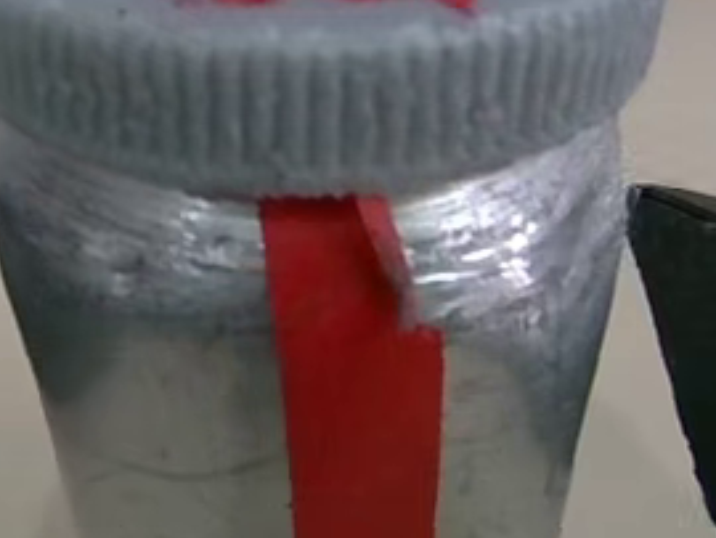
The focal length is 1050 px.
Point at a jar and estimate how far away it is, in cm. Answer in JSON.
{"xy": [303, 54], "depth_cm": 5.7}
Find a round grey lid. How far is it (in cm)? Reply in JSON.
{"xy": [96, 41], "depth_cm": 6.0}
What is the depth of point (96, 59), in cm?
6.1
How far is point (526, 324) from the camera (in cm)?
7.0
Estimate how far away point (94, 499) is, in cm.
7.8
